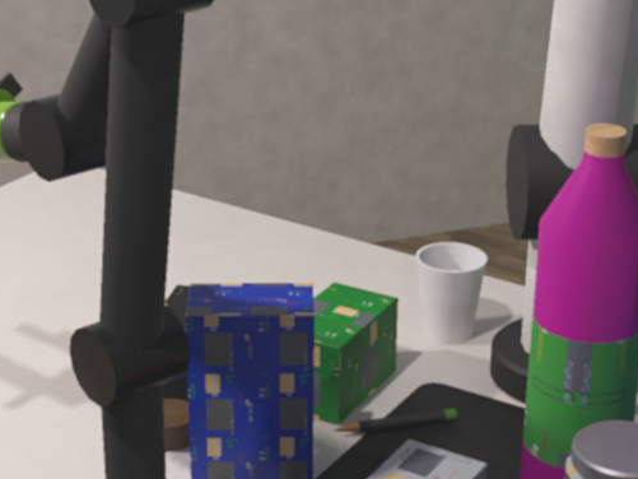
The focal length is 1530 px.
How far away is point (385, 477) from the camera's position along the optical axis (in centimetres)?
122.1

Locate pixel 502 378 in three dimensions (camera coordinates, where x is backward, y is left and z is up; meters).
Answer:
(-1.392, -0.168, -0.127)

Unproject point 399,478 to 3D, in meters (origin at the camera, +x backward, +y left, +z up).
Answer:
(-1.219, -0.064, -0.191)

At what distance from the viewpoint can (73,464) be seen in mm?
1286

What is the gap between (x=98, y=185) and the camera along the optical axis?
1850 millimetres

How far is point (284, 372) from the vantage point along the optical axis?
1205 millimetres

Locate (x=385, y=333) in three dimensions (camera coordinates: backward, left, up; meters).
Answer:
(-1.394, -0.060, -0.085)

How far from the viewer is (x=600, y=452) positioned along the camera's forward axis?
1.054 m

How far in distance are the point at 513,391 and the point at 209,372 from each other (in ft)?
1.048

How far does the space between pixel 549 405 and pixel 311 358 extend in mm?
191

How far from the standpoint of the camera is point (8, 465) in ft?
4.213

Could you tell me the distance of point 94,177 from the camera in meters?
1.872

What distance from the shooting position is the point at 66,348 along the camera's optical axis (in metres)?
1.473

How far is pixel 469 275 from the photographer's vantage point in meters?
1.447
